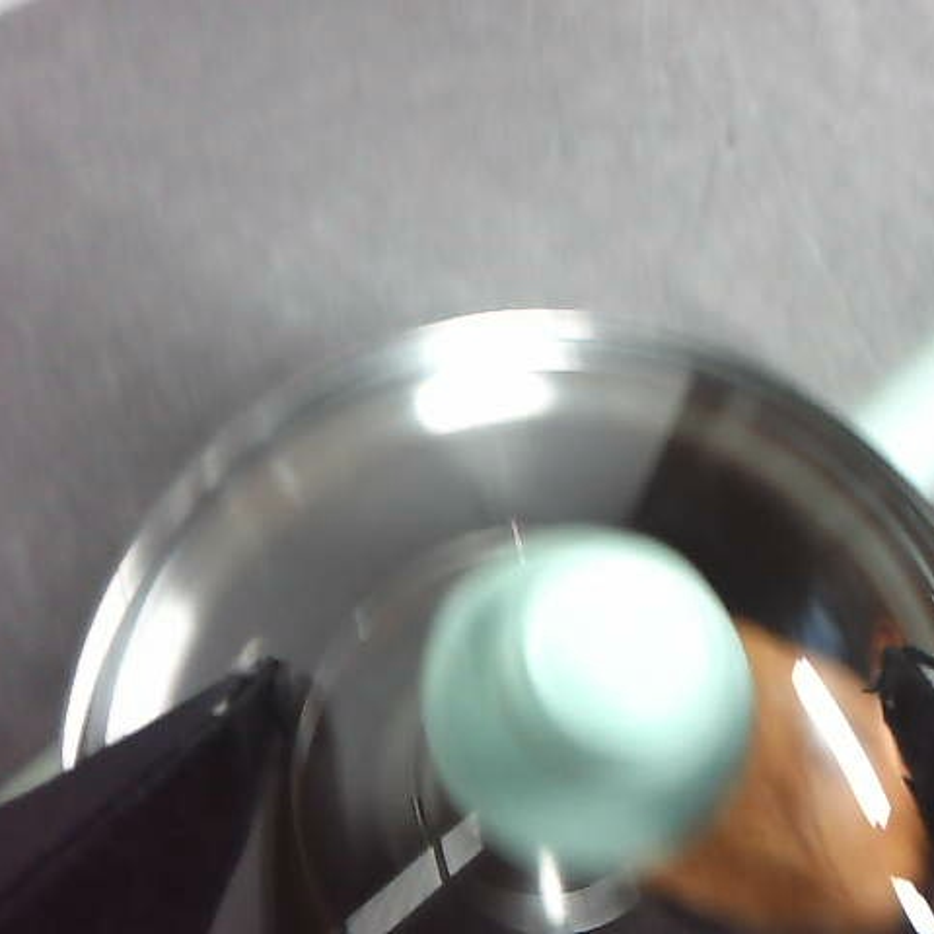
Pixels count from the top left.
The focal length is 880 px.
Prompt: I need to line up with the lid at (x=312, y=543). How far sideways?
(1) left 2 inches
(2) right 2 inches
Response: (1) left 2 inches

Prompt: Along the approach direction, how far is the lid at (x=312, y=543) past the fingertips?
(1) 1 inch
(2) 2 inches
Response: (2) 2 inches

